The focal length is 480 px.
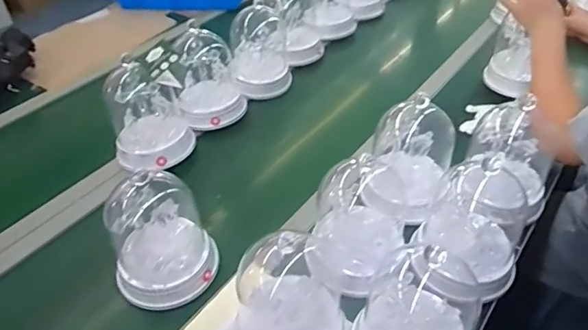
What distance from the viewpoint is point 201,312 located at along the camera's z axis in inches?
26.78

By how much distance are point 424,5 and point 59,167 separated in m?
1.359

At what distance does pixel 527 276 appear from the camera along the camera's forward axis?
1.239 metres

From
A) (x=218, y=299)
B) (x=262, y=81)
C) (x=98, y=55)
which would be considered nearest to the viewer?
(x=218, y=299)

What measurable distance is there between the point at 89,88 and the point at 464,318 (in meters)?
1.031

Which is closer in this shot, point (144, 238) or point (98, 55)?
point (144, 238)

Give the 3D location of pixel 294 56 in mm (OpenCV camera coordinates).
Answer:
(1, -261, 1157)

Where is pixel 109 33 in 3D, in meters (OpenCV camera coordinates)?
(-0.549, -0.390, 1.431)

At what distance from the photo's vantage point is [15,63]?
1.144 meters

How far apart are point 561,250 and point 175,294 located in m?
0.786

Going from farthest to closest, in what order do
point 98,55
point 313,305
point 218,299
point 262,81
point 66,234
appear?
point 98,55 > point 262,81 > point 66,234 > point 218,299 > point 313,305

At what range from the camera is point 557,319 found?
1172mm

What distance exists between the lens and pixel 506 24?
1.055m

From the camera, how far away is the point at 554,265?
1006mm

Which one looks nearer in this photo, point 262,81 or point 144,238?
point 144,238

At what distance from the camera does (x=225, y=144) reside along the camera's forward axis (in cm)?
109.2

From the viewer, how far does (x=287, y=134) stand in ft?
4.073

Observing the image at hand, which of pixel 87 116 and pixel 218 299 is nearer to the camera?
pixel 218 299

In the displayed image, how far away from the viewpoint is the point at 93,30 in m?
1.417

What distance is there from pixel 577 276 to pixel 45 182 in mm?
1226

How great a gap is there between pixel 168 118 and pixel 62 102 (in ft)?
1.279

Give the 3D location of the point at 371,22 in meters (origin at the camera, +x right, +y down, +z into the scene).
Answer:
(0.231, -0.425, 1.439)

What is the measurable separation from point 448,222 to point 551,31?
0.465 m
